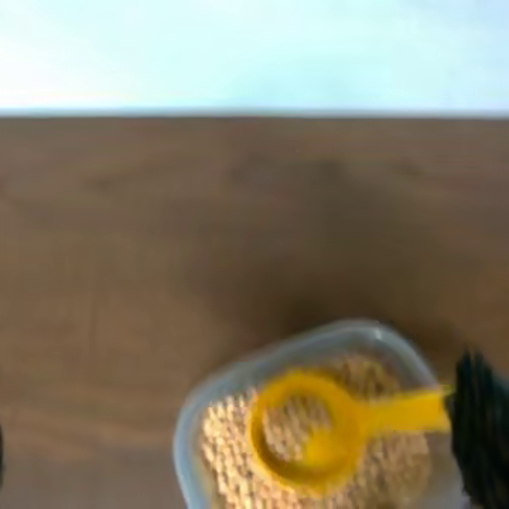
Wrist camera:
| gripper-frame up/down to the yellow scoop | Down: 146 mm. |
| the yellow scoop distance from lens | 258 mm. |
